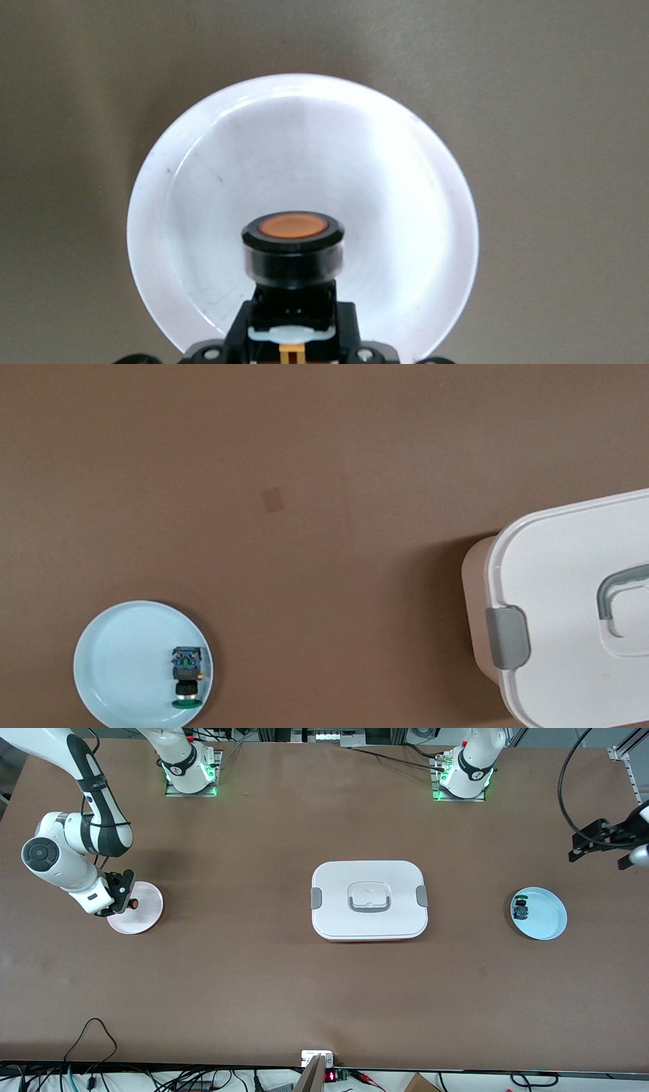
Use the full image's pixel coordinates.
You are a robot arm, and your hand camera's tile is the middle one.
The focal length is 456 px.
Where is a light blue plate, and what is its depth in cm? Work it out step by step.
Location: (123, 664)
Opposite edges: (74, 668), (212, 668)
Apparent size = 212 - 74 = 138 px
Real size ≈ 18.4 cm
Depth = focal length × real size / apparent size = 456 × 18.4 / 138 = 60.8 cm
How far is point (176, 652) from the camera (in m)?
0.591
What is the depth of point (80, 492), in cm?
59.5
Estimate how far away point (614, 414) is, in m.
0.586
